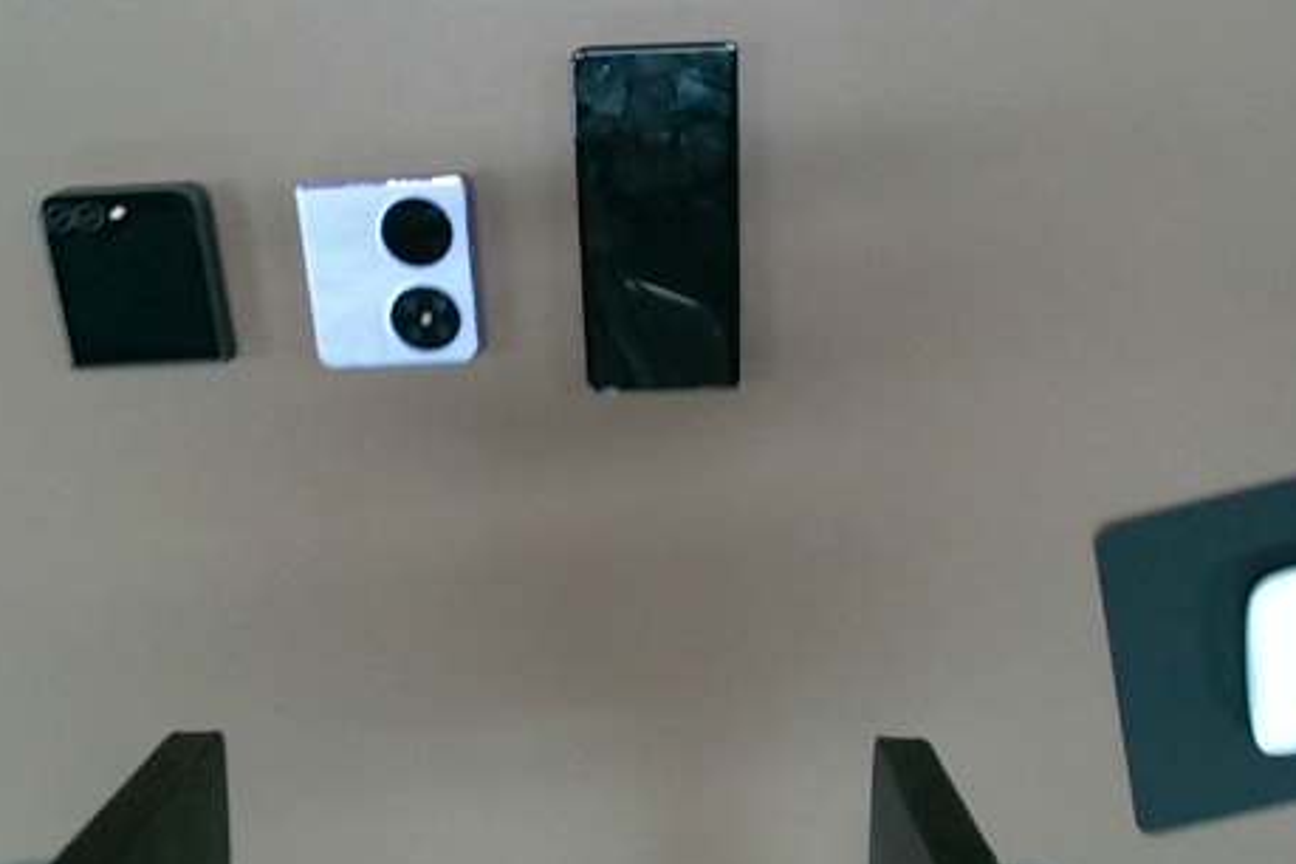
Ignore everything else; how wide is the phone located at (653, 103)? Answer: Approximately 7 centimeters
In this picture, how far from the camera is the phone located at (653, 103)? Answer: Approximately 47 centimeters
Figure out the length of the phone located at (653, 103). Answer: Approximately 15 centimeters
